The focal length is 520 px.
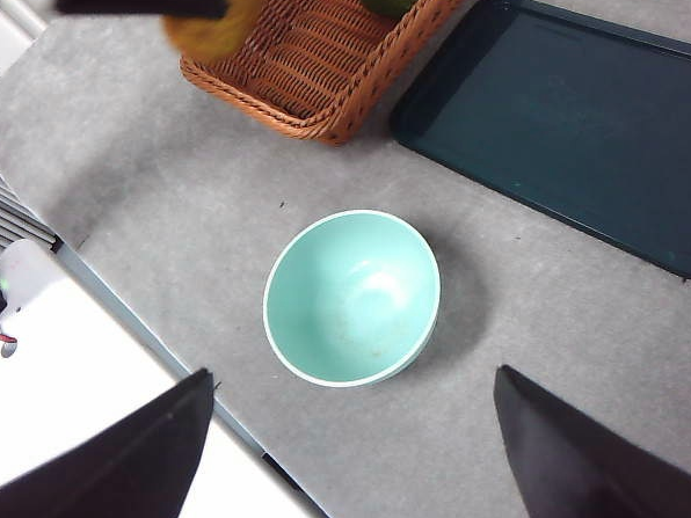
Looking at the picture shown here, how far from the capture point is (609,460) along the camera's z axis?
79 mm

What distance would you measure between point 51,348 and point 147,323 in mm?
99

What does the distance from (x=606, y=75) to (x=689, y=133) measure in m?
0.075

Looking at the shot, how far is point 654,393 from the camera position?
0.997ft

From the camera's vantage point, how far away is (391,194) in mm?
420

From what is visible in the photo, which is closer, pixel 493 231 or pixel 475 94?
pixel 493 231

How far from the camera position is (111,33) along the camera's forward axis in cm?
64.1

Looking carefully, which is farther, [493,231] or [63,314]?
[63,314]

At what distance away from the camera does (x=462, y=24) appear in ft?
1.493

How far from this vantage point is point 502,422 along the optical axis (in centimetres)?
11.6

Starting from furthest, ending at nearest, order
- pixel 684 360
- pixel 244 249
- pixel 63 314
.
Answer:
1. pixel 63 314
2. pixel 244 249
3. pixel 684 360

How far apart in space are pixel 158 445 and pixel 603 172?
0.355 m

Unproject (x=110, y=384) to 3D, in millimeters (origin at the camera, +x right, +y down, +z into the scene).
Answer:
(-193, 103, 435)

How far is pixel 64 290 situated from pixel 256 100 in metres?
0.257

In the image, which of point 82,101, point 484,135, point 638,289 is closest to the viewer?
point 638,289

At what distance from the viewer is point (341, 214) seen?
14.37 inches

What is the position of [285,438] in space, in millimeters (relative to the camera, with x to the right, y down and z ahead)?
(-42, 127, 369)

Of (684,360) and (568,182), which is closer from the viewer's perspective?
(684,360)

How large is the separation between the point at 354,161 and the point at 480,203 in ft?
0.382

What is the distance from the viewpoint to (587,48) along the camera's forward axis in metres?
0.405

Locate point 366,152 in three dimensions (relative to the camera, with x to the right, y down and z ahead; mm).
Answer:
(18, -91, 444)

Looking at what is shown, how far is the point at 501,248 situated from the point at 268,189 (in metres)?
0.210

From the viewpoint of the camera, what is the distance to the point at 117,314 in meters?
0.466
